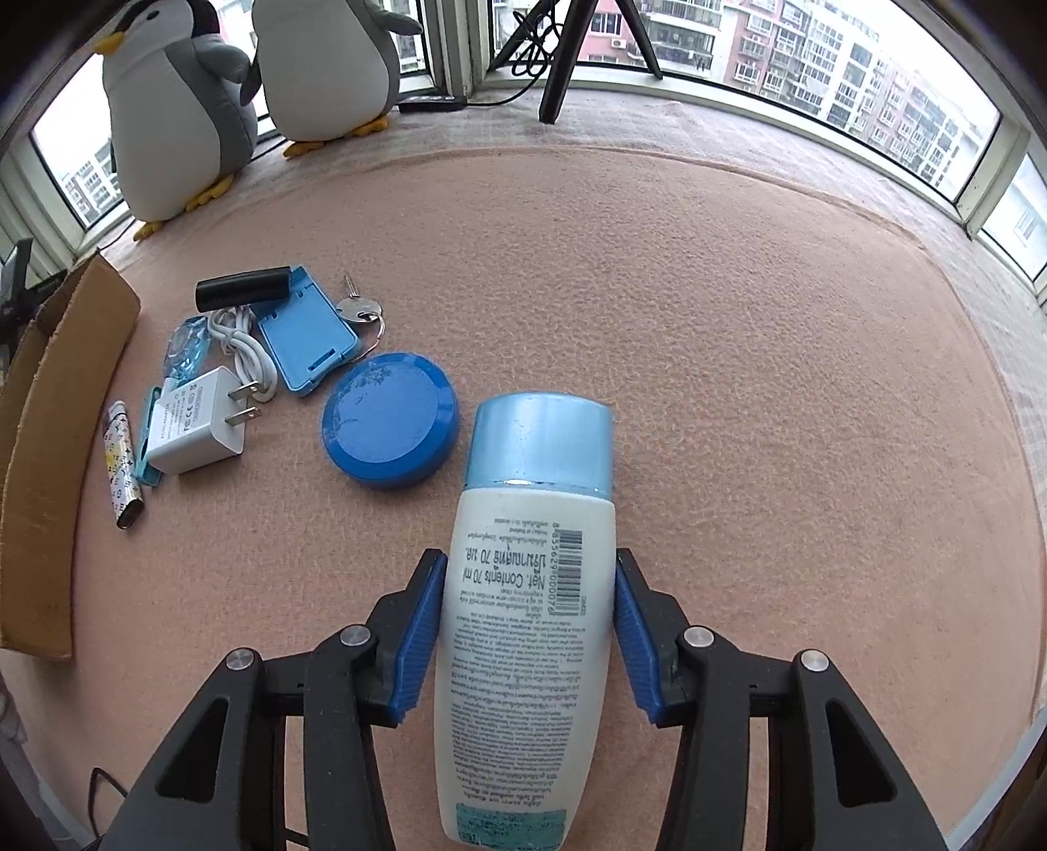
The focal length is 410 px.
- If a divider were set up midway between the light blue cap at (550, 441) and the round blue lid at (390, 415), which compartment would the round blue lid end up in, from the camera's view: right or left?
(1) left (2) right
- (1)
- If the round blue lid were knocked directly away from the light blue cap at (550, 441), would it slide toward the right or left edge of the picture?
(1) left (2) right
- (1)
